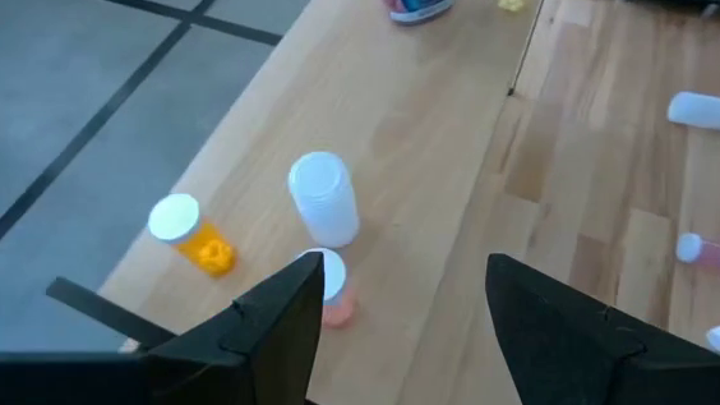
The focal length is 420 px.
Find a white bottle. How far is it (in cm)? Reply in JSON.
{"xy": [319, 185], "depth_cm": 21.2}
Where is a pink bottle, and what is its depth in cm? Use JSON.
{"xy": [700, 251], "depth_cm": 37.7}
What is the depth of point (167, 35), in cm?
188.1
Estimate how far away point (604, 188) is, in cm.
42.9
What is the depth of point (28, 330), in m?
1.258
